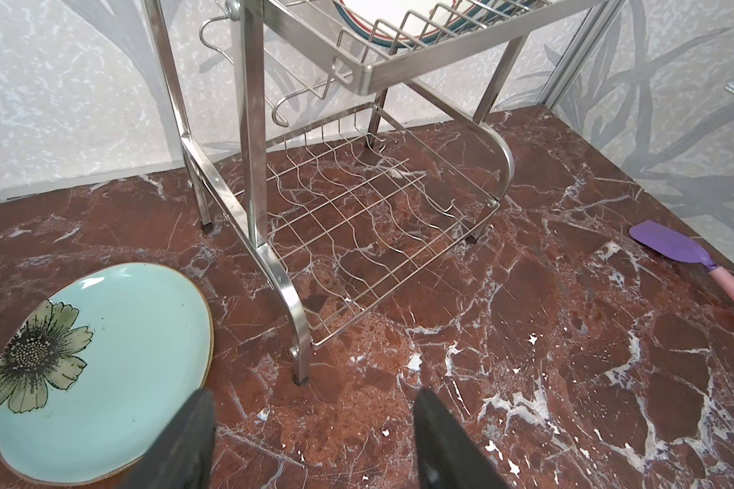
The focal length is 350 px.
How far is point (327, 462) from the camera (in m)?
0.332
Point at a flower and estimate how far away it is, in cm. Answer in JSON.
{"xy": [36, 362], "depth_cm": 34.9}
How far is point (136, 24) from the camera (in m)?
0.433
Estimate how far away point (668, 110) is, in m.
0.628
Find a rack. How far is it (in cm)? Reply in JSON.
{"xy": [374, 200], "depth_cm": 54.8}
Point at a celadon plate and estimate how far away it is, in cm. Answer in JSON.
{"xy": [105, 360], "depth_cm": 36.0}
